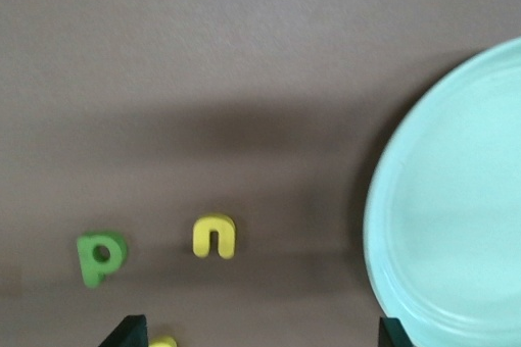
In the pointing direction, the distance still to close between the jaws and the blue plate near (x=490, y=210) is 7.7 centimetres.
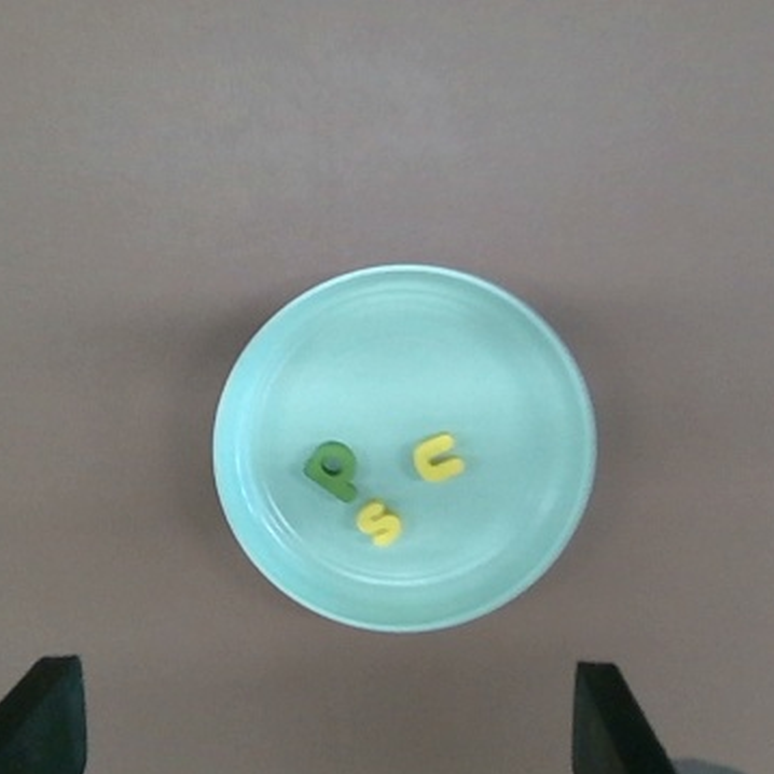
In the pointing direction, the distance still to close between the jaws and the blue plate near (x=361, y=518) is 29.5 centimetres.
